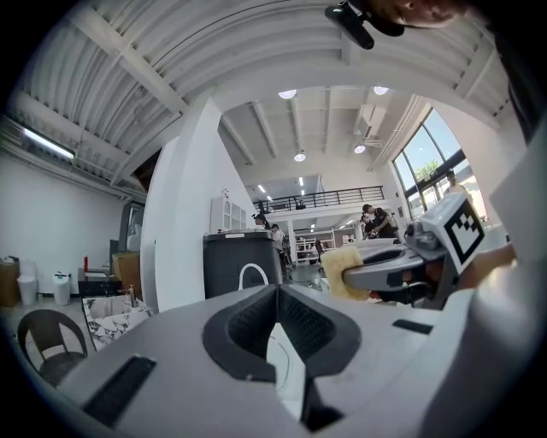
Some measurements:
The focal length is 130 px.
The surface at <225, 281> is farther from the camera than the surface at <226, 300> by 0.74 m.
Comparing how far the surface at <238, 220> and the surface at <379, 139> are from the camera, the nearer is the surface at <238, 220>.
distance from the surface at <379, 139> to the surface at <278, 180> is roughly 5.05 m
